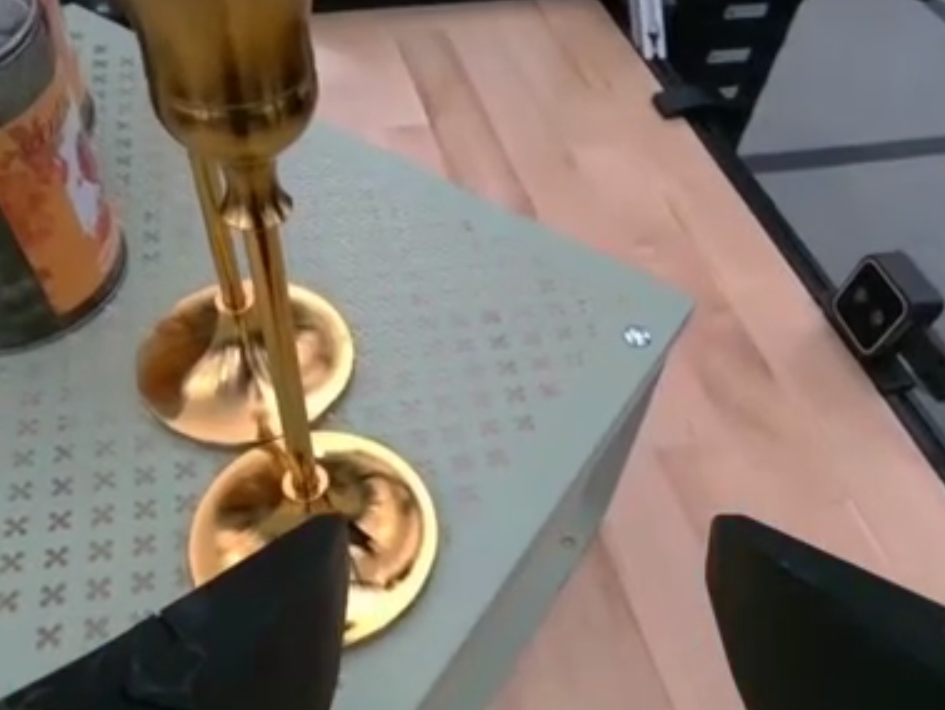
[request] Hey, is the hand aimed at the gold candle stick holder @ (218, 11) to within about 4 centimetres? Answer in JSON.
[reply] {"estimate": false}
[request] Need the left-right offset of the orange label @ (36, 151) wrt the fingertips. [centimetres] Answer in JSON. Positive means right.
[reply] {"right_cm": -12.7}
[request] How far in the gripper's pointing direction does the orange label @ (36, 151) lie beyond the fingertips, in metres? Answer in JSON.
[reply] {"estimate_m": 0.134}
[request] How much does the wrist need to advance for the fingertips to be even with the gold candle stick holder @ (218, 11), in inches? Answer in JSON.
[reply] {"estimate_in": 0.5}
